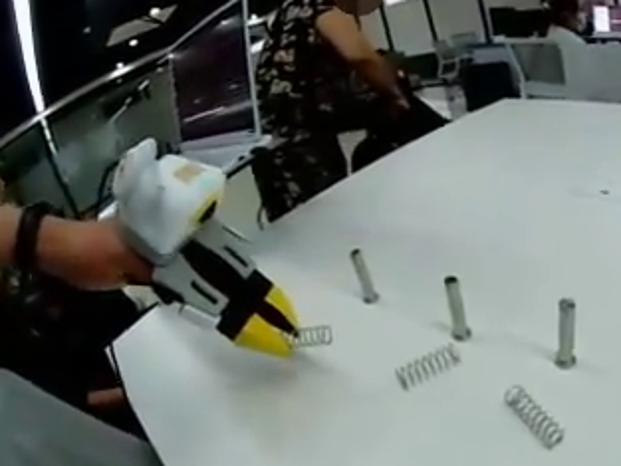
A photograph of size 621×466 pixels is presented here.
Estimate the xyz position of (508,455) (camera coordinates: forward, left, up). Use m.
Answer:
(0.212, -0.121, -0.136)

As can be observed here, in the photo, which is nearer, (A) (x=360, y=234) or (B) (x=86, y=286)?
(B) (x=86, y=286)

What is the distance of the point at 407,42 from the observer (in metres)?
5.511

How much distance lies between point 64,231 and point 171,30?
5966mm

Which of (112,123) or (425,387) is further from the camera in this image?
(112,123)

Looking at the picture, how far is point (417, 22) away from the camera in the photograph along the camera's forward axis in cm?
538.1

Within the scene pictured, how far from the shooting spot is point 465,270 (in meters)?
0.411

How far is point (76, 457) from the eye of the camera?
27.4 centimetres

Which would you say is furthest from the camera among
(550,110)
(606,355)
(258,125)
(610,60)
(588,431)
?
(610,60)

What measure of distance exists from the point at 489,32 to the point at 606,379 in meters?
5.932

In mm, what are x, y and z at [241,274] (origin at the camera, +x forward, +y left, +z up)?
(348, 58, -33)

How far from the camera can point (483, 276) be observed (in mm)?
389

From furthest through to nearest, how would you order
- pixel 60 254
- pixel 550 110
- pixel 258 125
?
pixel 550 110 > pixel 258 125 > pixel 60 254

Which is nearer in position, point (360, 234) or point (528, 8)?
point (360, 234)

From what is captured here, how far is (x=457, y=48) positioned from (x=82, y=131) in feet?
17.111

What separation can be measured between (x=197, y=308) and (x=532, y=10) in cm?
573.1

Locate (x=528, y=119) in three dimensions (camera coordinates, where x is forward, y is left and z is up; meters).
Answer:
(0.863, -0.485, 0.287)

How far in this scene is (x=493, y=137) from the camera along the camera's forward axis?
2.635ft

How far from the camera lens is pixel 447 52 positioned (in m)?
5.094

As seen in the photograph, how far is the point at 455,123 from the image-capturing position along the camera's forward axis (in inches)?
38.88

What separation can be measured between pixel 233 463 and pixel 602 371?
0.965 feet

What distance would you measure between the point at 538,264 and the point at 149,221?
353mm

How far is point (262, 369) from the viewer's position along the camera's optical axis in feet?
1.270
